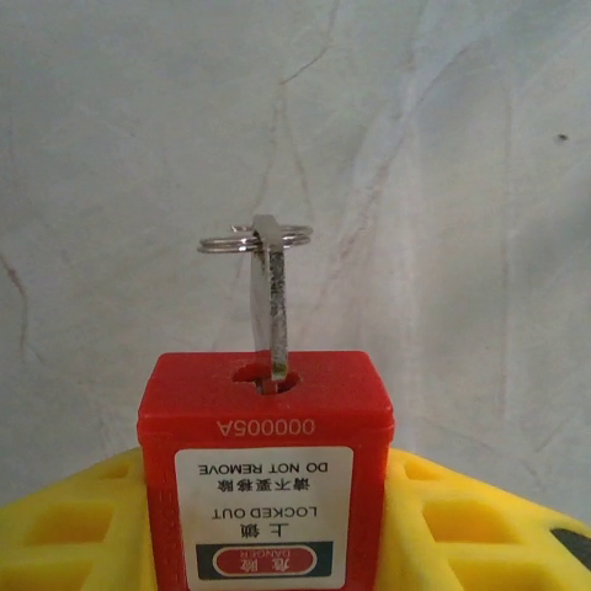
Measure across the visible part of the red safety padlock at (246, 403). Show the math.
True span: about 3.6 cm
Opposite edges: (142, 403), (389, 403)
Span in the image = 389 - 142 = 247 px
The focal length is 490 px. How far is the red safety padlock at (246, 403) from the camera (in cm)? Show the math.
Distance from the camera = focal length * true span / span in the image = 490 * 3.6 / 247 = 7.1 cm
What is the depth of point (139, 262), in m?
0.132
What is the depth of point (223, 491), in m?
0.072
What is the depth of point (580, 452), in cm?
15.9
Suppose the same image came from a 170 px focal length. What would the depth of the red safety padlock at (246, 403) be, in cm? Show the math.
Distance from the camera = focal length * true span / span in the image = 170 * 3.6 / 247 = 2.5 cm
